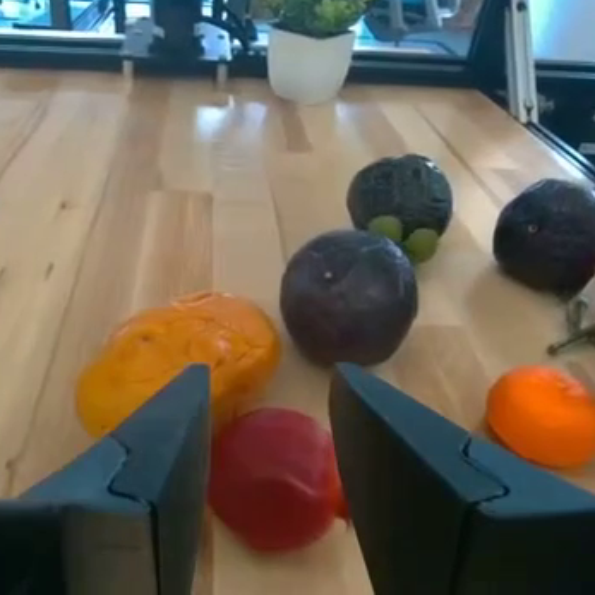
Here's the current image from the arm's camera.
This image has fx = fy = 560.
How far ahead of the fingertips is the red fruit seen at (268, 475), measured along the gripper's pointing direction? roughly 48 millimetres
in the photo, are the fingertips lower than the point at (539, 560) no
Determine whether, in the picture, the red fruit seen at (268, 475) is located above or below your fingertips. below
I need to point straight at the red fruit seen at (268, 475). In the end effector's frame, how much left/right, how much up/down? 2 millimetres to the right; 59 millimetres down
